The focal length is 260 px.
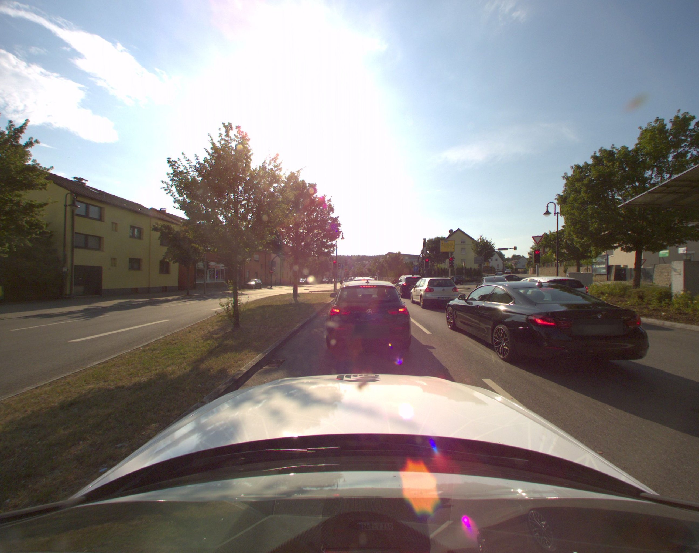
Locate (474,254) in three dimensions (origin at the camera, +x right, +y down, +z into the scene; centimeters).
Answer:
(3092, -522, 6721)

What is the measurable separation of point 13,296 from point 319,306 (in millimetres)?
18513

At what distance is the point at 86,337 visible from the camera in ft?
22.9

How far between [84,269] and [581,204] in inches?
1235

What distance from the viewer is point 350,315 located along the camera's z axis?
4989 mm

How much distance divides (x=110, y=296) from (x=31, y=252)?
519 cm

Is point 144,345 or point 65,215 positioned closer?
point 144,345

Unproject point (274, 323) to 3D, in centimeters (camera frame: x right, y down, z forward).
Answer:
(-244, 144, 792)

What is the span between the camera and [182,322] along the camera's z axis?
29.9 feet

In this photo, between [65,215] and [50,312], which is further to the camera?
[65,215]

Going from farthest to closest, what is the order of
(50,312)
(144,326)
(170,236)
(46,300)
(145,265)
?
1. (145,265)
2. (170,236)
3. (46,300)
4. (50,312)
5. (144,326)

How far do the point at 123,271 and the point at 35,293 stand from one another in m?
5.29

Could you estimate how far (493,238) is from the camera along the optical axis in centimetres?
5559

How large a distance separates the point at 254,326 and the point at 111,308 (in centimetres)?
1212

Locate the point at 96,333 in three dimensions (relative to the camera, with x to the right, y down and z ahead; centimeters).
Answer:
(-743, 165, 753)

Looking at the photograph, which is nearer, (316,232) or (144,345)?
(144,345)

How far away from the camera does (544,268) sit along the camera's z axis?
6549 cm

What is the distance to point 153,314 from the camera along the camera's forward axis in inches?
439

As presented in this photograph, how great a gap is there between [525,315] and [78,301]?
23.8m

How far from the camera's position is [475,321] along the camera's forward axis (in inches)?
306

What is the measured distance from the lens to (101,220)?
19.7 m

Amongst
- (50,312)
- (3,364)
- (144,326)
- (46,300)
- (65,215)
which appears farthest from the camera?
(65,215)

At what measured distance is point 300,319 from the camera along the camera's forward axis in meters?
8.71
